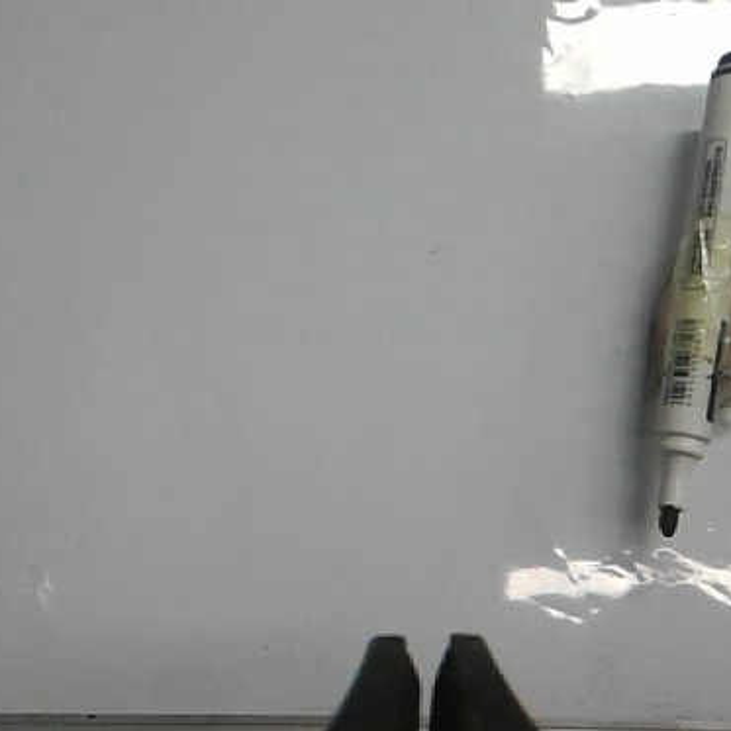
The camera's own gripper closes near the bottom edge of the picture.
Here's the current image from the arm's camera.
Is the gripper going to be short of the marker at pixel (x=710, y=324) even after moving 70 mm in the direction it points? Write 1 for yes and 0 for no.

1

side-to-side offset of the marker at pixel (x=710, y=324) from fingertips
(in mm)

75 mm to the right.

To aim at the marker at pixel (x=710, y=324), must I shift up or down in what my camera sees?

Up.

